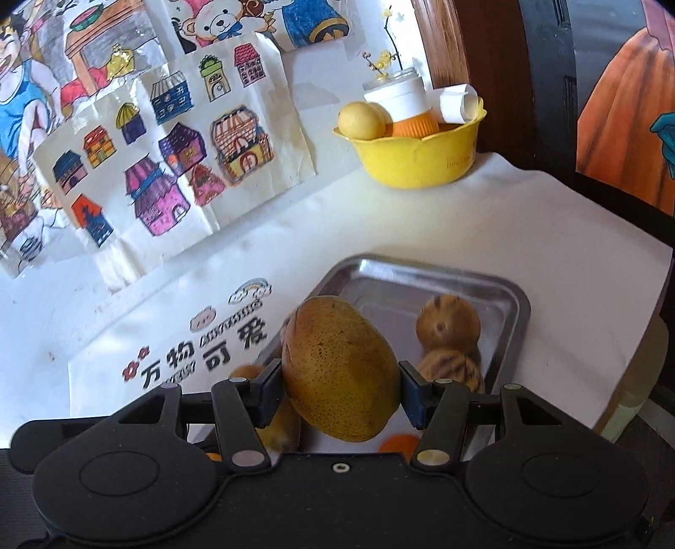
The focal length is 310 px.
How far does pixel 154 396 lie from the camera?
2.82 inches

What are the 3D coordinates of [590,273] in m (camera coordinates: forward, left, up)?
(0.240, -0.252, 0.005)

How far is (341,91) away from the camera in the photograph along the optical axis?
1.462 ft

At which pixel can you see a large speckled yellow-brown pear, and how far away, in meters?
(337, 371), 0.107 meters

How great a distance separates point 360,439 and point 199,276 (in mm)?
387

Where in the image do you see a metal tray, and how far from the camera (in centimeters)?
(426,279), 29.2 centimeters

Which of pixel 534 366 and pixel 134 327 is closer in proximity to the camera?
pixel 534 366

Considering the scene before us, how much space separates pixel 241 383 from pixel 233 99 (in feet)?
1.33

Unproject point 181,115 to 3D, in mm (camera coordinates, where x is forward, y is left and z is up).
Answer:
(343, 206, 213)

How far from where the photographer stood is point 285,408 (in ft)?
0.68

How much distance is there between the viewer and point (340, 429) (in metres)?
0.11

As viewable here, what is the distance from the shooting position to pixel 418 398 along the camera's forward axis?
95mm

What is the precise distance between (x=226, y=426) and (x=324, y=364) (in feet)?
0.16

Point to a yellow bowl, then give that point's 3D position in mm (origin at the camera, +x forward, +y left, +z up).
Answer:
[418,157], at (357, -97, 143)

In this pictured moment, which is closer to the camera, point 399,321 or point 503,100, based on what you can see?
point 399,321

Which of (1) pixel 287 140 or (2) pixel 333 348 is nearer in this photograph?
(2) pixel 333 348

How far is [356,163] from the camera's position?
1.711ft

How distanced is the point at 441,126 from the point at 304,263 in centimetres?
27.5

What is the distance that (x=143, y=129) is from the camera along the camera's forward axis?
32.2 cm

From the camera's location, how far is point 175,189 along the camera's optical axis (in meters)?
0.39
